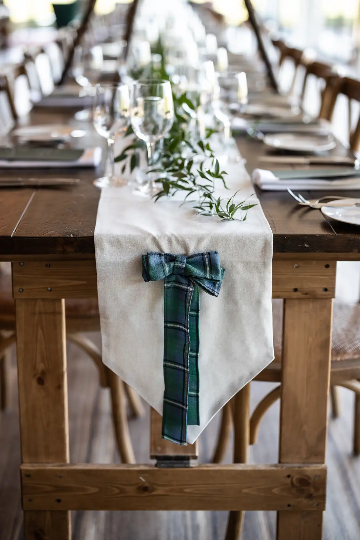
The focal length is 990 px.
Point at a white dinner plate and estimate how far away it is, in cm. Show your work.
Pixel: (300, 142)
Edge pixels: (263, 140), (335, 144)
Apparent size = sqrt((335 - 263)^2 + (144 - 140)^2) = 72 px
Physical size: about 17.8 cm
Depth = focal length * physical size / apparent size = 990 * 17.8 / 72 = 244.8 cm
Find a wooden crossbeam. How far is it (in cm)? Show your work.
Pixel: (85, 278)
Edge pixels: (12, 280), (333, 278)
Apparent size = sqrt((333 - 12)^2 + (280 - 278)^2) = 321 px
Physical size: about 59.1 cm
Depth = focal length * physical size / apparent size = 990 * 59.1 / 321 = 182.3 cm
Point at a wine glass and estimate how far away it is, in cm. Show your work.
Pixel: (151, 121)
Edge pixels: (148, 196), (153, 80)
Apparent size = sqrt((153 - 148)^2 + (196 - 80)^2) = 116 px
Physical size: about 22.6 cm
Depth = focal length * physical size / apparent size = 990 * 22.6 / 116 = 192.9 cm
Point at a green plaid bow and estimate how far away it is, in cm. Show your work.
Pixel: (182, 332)
Edge pixels: (178, 444), (185, 256)
Apparent size = sqrt((185 - 178)^2 + (444 - 256)^2) = 188 px
Physical size: about 33.8 cm
Depth = focal length * physical size / apparent size = 990 * 33.8 / 188 = 178.0 cm
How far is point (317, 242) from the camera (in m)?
1.722
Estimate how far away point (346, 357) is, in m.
2.016
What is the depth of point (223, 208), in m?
1.841
